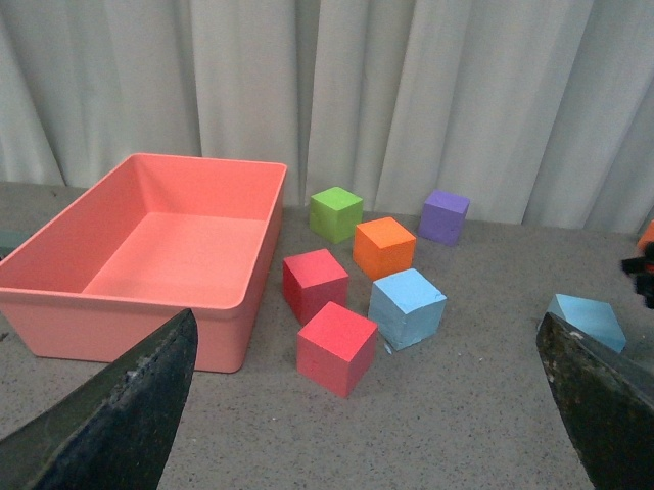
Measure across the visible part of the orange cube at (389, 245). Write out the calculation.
Actual size: about 9.4 cm
Edge pixels: (352, 255), (415, 240)
Size in pixels = sqrt((415 - 352)^2 + (255 - 240)^2) = 65 px
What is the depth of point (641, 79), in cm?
57.2
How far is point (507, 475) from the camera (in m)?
0.350
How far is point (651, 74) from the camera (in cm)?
56.9
